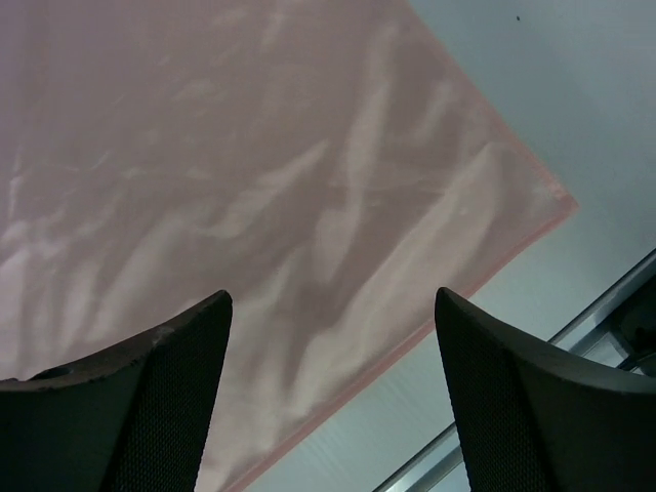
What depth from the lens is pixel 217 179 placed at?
0.818 ft

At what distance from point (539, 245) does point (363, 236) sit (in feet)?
0.376

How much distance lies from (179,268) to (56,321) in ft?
0.273

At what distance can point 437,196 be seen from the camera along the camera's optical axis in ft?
0.835

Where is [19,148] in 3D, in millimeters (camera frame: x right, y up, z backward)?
(-193, 62, -244)

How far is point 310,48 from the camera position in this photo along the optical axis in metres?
0.250

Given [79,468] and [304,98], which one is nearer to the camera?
[79,468]

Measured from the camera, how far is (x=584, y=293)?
25.9 cm

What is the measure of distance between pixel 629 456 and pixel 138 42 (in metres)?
0.295

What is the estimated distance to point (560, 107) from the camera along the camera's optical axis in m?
0.257

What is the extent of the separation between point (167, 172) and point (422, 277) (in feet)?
0.566

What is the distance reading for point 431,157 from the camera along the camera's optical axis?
0.833ft

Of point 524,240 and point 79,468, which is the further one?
point 524,240

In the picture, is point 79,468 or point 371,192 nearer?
point 79,468

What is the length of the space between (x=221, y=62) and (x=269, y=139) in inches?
2.23

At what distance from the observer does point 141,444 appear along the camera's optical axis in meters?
0.082

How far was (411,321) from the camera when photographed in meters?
0.255

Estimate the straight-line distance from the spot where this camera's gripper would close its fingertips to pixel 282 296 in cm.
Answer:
10.8

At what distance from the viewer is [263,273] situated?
25.1cm

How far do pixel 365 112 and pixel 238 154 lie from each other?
8.4 cm

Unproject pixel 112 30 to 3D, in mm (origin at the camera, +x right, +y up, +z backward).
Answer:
(-137, 135, -245)

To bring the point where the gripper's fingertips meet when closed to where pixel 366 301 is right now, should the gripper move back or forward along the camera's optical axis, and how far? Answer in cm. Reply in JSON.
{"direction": "forward", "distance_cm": 10.5}

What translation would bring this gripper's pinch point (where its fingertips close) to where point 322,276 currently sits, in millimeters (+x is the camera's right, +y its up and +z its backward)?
(-5, 1, -103)

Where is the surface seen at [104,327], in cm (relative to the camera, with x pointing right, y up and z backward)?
(-14.3, -4.9, -24.8)

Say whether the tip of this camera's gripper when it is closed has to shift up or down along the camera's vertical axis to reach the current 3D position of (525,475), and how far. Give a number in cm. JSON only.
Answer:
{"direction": "down", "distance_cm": 2.6}
